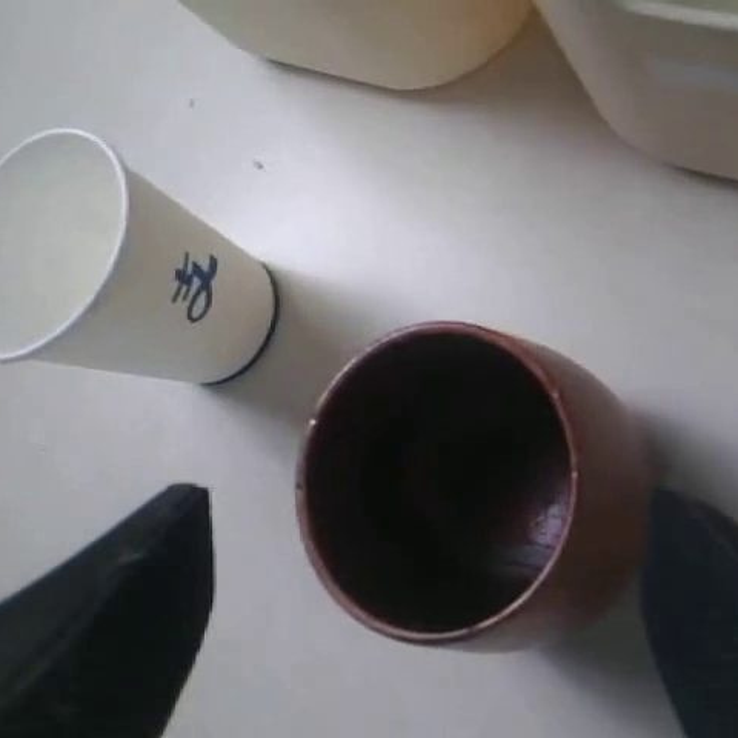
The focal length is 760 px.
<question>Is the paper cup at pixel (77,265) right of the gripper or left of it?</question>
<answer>left</answer>
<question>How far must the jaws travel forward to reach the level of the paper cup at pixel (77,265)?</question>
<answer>around 6.5 inches</answer>
